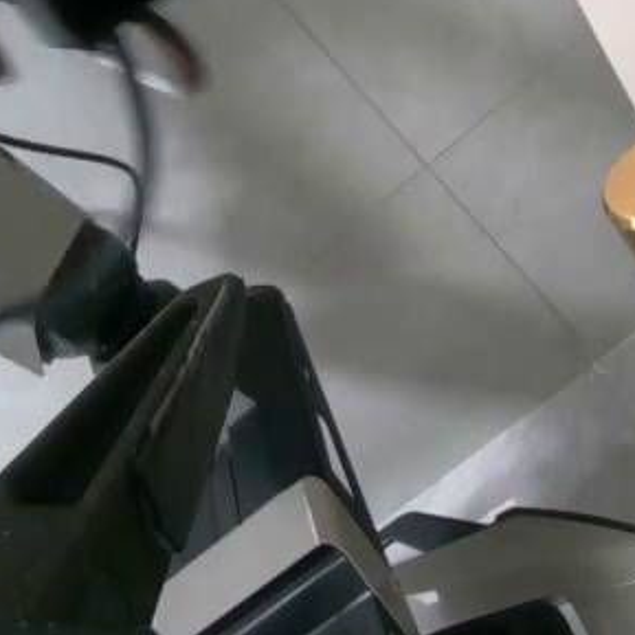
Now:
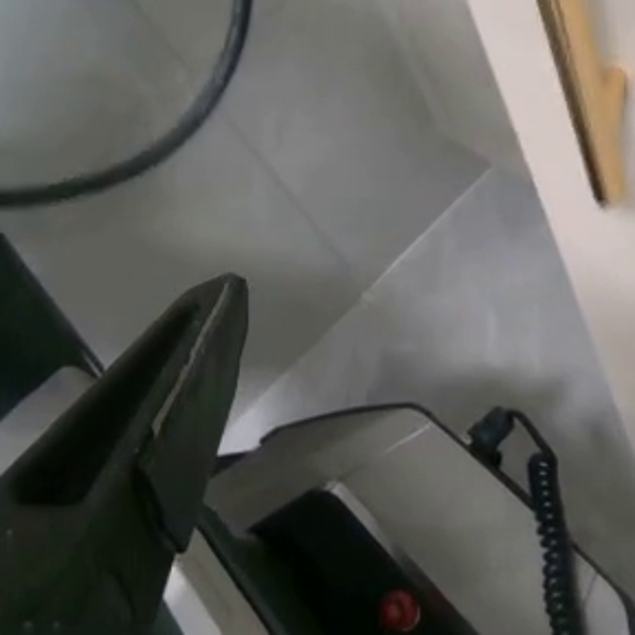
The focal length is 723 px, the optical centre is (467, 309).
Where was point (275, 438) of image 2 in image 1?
[511, 520]
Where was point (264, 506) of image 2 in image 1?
[490, 597]
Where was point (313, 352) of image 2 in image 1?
[572, 389]
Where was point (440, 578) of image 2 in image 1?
out of view
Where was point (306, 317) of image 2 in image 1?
[571, 353]
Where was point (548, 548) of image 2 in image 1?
out of view
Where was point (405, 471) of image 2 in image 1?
out of view
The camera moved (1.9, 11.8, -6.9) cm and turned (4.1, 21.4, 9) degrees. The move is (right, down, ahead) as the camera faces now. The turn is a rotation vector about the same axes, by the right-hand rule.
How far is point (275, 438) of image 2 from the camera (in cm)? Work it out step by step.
Same point in image 1: (511, 520)
Lens distortion: small
Without the rotation = (511, 520) rotated by (-4.1, -21.4, -9) degrees = (272, 600)
Shift in y = 600 - 438 = 162 px
Pixels from centre = 600 - 309 = 291 px
Depth = (focal length * move down - pixels from centre * move ahead) / shift = (723 * 11.8 - 291 * (-6.9)) / 162 = (8531.4 - (-2007.9)) / 162 = 10539.3 / 162 = 65.1 cm
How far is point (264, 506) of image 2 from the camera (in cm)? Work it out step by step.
Same point in image 1: (490, 597)
Lens distortion: small
Without the rotation = (490, 597) rotated by (-4.1, -21.4, -9) degrees = (262, 690)
Shift in y = 690 - 506 = 184 px
Pixels from centre = 690 - 309 = 381 px
Depth = (focal length * move down - pixels from centre * move ahead) / shift = (723 * 11.8 - 381 * (-6.9)) / 184 = (8531.4 - (-2628.9)) / 184 = 11160.3 / 184 = 60.7 cm
